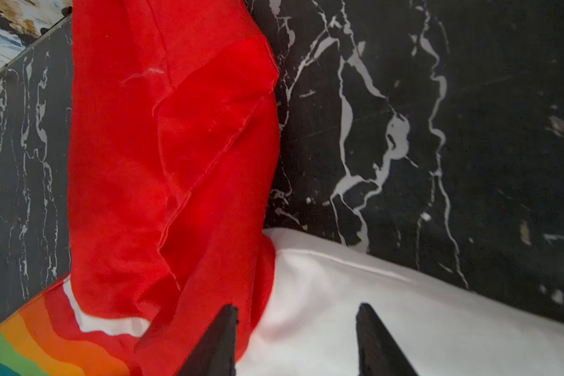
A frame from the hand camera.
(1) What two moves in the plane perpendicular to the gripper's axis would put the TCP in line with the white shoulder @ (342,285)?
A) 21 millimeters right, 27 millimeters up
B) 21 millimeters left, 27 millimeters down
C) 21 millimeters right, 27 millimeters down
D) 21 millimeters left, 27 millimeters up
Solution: C)
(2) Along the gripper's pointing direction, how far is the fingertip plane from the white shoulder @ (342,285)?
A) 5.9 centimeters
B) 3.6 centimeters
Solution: B)
